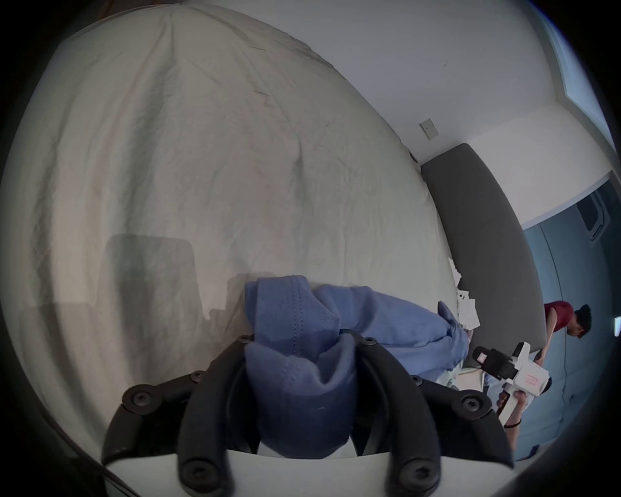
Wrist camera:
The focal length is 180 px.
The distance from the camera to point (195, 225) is nine centimetres.
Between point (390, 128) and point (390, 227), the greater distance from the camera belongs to point (390, 128).
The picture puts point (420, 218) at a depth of fifty centimetres.
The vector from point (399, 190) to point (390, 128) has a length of ninety-three centimetres.
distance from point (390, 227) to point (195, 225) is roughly twenty-seven centimetres
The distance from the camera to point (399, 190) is forty-three centimetres.
